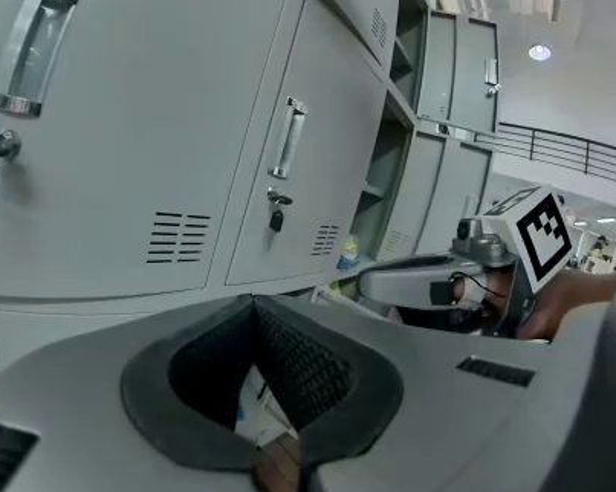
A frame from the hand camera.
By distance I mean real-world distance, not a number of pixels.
* **spatial distance the spot at pixel (433, 274) to the spot at pixel (38, 226):** 0.33 metres.
* **spatial distance the spot at pixel (89, 288) to the spot at pixel (304, 294):** 0.45 metres.
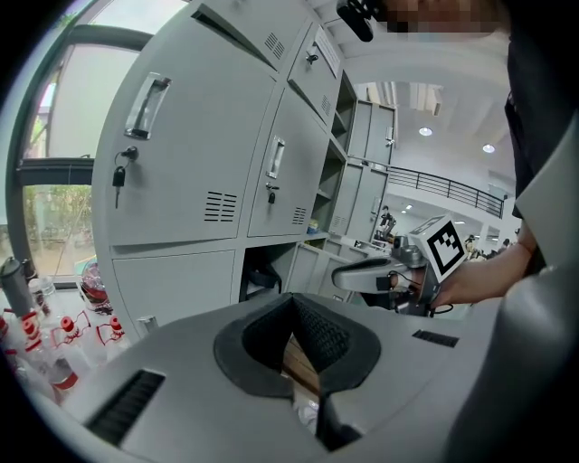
* **spatial distance the spot at pixel (327, 268) to the spot at pixel (167, 189):** 0.52 metres.
* **spatial distance the spot at pixel (402, 129) to the spot at pixel (374, 283):** 7.39 metres.
